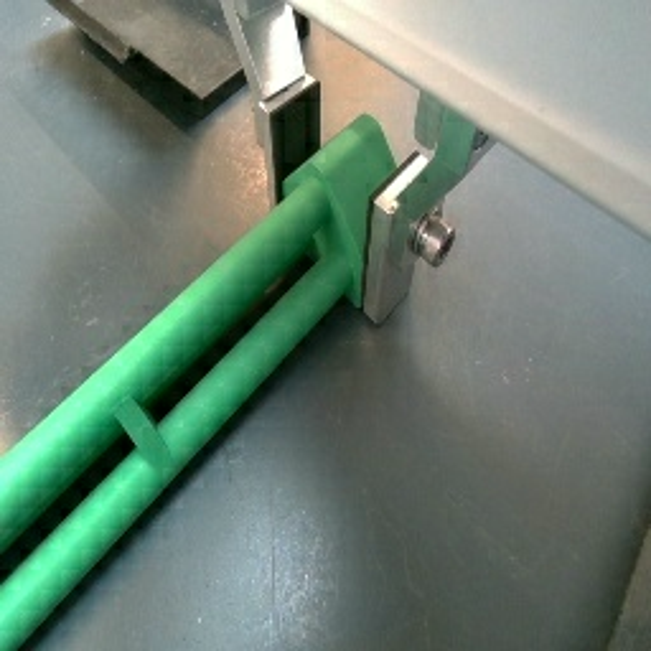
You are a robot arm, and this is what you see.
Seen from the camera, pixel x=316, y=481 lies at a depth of 4.6 inches.
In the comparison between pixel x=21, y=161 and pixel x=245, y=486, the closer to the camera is pixel x=245, y=486.
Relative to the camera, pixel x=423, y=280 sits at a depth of 5.7 inches.
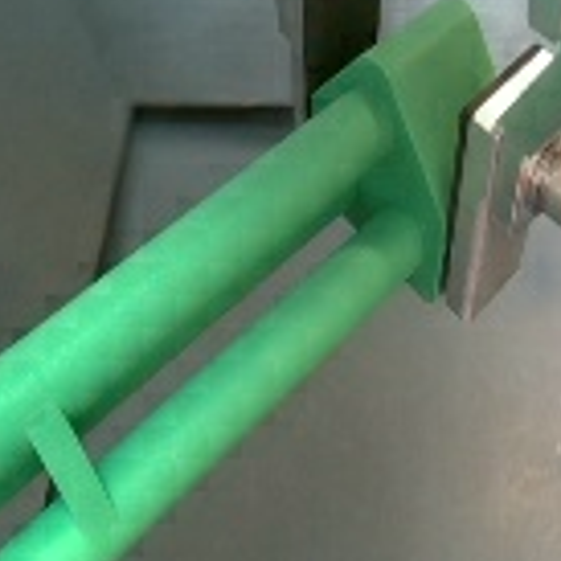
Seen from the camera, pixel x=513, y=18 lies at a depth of 11.7 inches.
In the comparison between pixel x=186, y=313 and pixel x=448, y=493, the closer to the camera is pixel x=186, y=313.
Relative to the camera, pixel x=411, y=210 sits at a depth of 5.2 inches.
